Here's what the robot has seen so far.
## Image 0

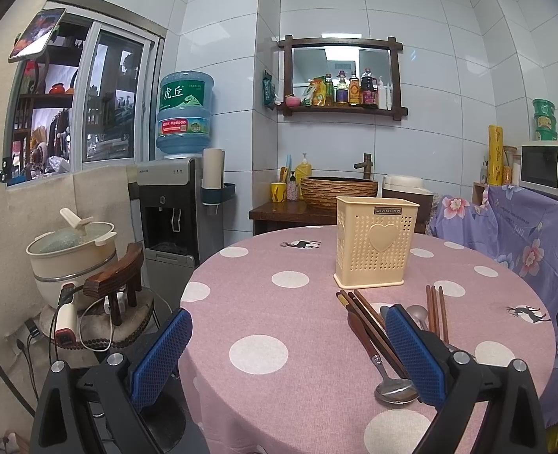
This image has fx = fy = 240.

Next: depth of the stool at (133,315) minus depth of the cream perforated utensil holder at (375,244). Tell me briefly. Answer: Around 9.8 cm, I think.
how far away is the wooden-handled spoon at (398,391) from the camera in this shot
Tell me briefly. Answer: Estimated at 17.4 cm.
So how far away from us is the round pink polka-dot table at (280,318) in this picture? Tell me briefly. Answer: About 33.2 cm.
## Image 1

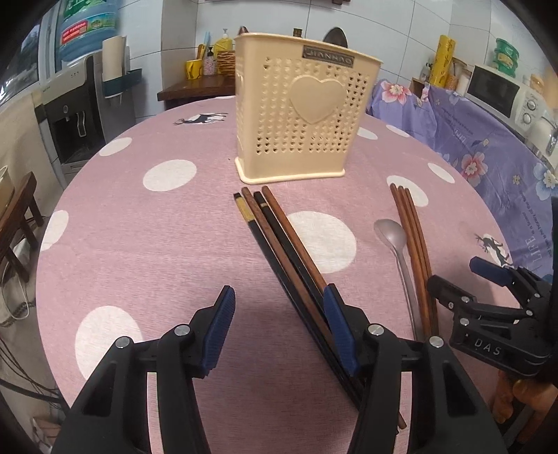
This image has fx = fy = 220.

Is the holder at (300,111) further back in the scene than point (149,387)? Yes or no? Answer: yes
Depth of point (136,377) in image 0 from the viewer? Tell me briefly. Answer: Maybe 5.8 cm.
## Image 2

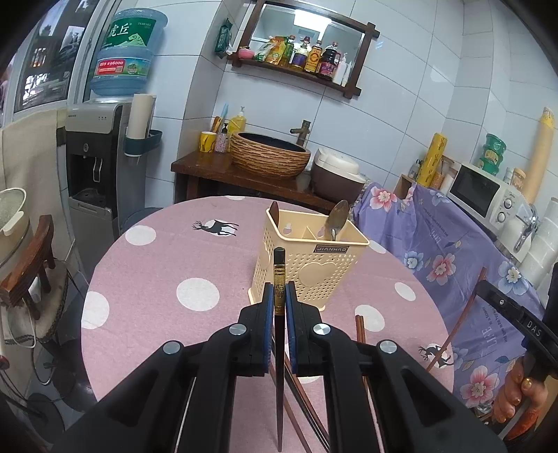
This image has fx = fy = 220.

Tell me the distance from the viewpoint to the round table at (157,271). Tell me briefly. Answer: It's about 32.2 cm away.
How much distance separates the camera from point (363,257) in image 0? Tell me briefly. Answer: I'd estimate 39.3 cm.
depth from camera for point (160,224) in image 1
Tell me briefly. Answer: The depth is 17.7 cm.
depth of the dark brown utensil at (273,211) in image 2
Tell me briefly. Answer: 27.9 cm from the camera.
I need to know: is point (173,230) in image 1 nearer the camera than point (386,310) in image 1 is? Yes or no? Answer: no
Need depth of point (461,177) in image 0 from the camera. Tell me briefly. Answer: Approximately 117.5 cm.
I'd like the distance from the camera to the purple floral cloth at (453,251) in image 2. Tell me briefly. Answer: Maybe 71.6 cm.
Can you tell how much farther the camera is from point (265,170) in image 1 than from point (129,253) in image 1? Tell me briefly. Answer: Approximately 6.8 cm.
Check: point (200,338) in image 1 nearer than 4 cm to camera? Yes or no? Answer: no
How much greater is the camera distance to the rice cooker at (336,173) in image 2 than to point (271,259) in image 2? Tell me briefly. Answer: 53.0 cm behind.
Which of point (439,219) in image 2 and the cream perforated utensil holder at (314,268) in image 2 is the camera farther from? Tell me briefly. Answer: Point (439,219) in image 2 is the more distant one.
